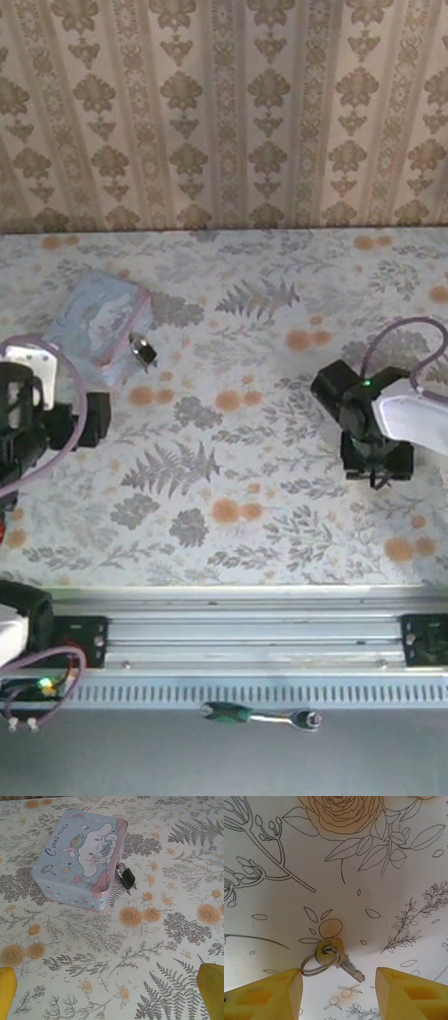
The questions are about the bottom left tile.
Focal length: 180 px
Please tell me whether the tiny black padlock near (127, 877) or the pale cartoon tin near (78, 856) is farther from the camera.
The tiny black padlock is further away.

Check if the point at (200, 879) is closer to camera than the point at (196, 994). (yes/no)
No

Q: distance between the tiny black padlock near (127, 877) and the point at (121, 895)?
I get 4 cm.

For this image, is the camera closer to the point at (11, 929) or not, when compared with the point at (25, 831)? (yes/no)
Yes

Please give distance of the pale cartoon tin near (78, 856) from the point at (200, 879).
Somewhere around 26 cm.

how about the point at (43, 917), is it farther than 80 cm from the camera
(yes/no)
No

